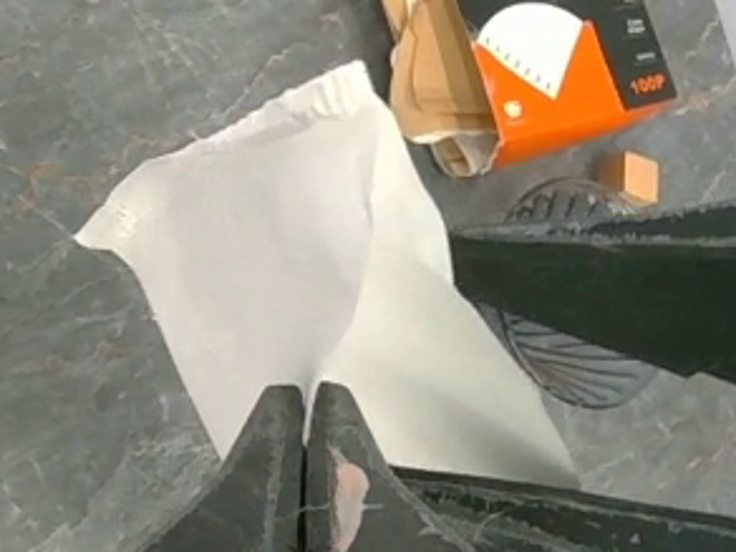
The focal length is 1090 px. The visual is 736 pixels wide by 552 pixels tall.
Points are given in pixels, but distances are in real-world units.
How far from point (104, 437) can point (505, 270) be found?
325mm

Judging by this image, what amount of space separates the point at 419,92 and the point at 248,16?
9.4 centimetres

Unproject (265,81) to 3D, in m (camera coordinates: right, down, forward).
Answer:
(-0.052, -0.097, 0.544)

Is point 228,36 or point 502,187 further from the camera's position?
point 502,187

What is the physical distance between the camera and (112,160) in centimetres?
49.4

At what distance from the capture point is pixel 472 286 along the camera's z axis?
0.190 metres

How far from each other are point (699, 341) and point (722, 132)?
560mm

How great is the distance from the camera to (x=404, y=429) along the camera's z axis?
161 millimetres

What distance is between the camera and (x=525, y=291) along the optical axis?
0.616 ft

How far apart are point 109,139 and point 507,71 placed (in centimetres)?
20.2

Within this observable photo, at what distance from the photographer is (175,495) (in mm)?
481

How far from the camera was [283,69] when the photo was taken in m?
0.549

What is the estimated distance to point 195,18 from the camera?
529mm

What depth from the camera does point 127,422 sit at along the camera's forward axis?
475 mm

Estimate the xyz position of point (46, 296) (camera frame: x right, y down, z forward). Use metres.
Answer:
(-0.140, 0.009, 0.467)

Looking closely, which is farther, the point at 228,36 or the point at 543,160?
the point at 543,160

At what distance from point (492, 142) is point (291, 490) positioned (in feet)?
1.538

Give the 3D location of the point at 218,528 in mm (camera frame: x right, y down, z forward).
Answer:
(-13, 22, 94)

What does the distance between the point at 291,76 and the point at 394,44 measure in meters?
0.057

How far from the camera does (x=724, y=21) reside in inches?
29.18
